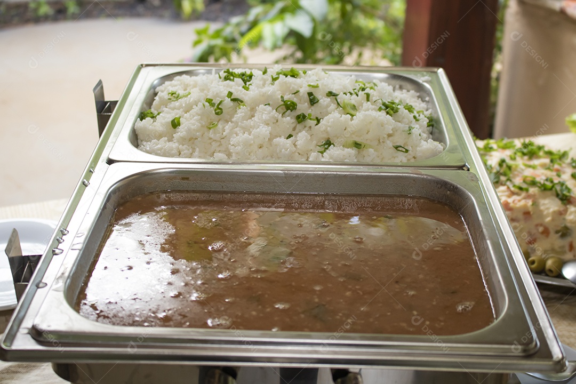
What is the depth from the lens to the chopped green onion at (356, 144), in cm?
99.0
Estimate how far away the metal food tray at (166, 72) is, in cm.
106.2
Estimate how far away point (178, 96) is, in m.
1.06
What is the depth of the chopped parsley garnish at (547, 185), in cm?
105.6
